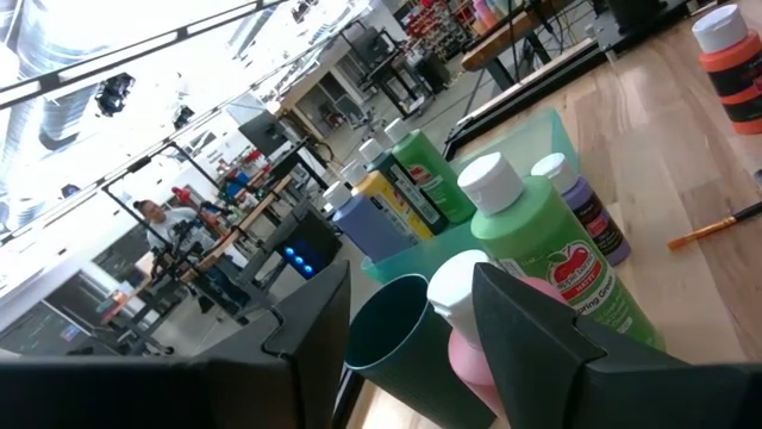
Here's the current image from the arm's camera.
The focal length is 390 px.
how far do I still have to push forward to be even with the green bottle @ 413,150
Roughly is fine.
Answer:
40 cm
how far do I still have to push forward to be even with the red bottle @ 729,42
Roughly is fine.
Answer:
21 cm
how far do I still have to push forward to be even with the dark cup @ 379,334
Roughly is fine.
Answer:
16 cm
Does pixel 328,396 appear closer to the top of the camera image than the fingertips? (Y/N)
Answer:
N
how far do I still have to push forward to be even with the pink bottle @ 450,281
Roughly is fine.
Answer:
2 cm
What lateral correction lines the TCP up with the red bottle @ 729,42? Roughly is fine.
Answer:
right 24 cm
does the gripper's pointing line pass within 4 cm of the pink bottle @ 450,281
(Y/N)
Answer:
Y
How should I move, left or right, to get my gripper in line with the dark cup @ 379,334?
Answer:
left
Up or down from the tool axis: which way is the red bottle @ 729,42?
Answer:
up
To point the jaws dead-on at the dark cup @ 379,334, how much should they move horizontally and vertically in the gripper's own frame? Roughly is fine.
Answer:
left 1 cm / down 13 cm
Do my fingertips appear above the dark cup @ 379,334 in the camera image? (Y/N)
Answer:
Y
